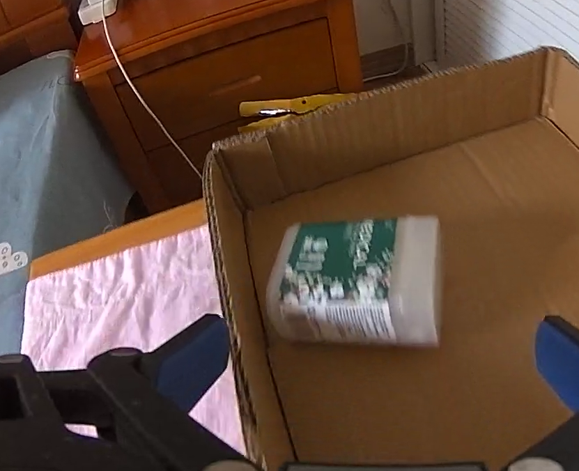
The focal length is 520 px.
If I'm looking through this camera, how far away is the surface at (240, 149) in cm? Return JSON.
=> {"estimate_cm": 32.2}
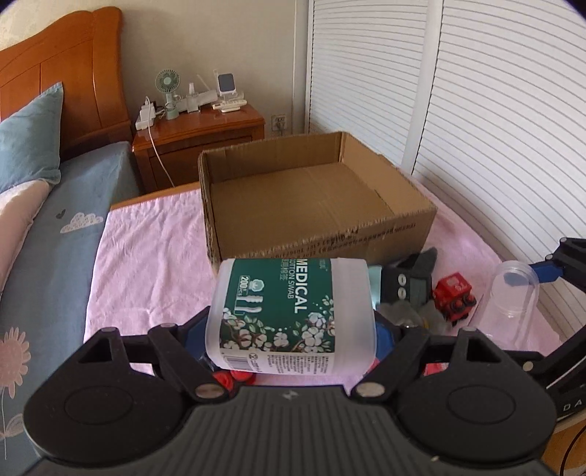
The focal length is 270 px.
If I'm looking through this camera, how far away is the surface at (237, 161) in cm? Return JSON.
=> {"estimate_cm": 42.1}
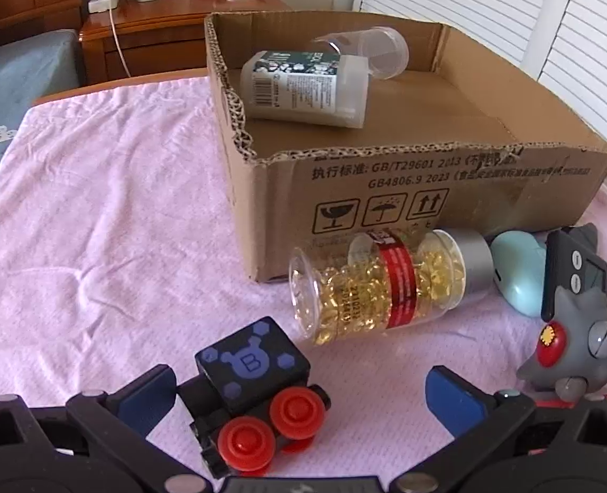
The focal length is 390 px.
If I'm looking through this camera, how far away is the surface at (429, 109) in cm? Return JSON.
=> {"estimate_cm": 32.0}
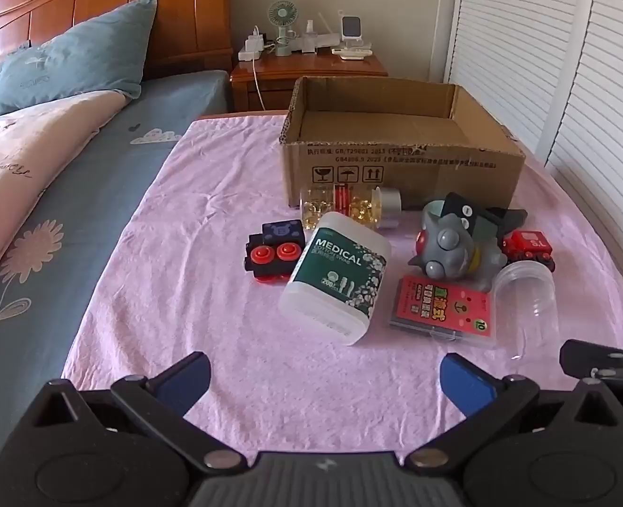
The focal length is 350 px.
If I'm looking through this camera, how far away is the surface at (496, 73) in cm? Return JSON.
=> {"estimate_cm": 87.8}
